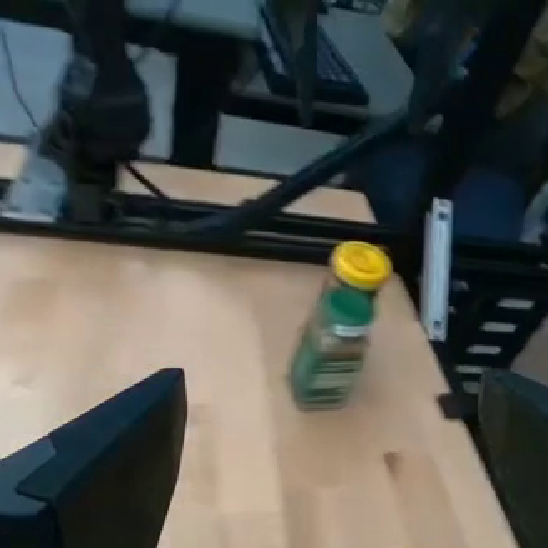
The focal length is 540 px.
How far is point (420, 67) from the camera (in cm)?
28.4
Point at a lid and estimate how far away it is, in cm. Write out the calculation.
Pixel: (361, 261)
Edge pixels: (333, 255), (390, 275)
Span in the image = √((390 − 333)² + (275 − 255)²) = 60 px
Real span ≈ 5.1 cm
Distance = focal length × real span ÷ span in the image = 540 × 5.1 ÷ 60 = 45.9 cm
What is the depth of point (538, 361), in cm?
192.7
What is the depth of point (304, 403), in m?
0.464
